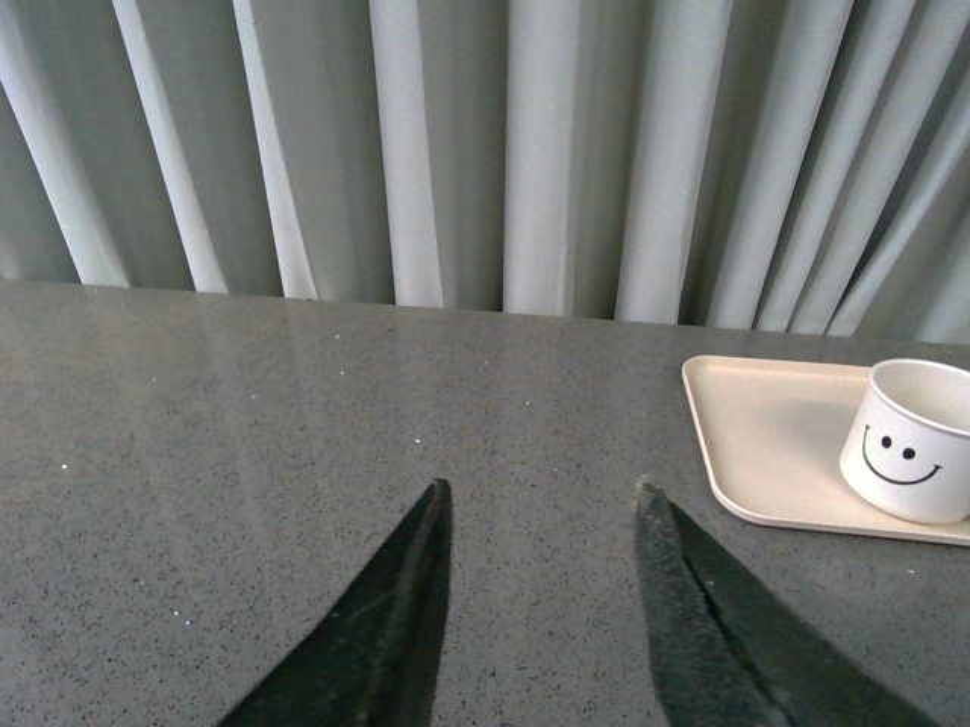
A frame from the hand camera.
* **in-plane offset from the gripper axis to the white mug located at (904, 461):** right 28 cm and down 19 cm
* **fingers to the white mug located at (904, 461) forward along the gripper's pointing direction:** 24 cm
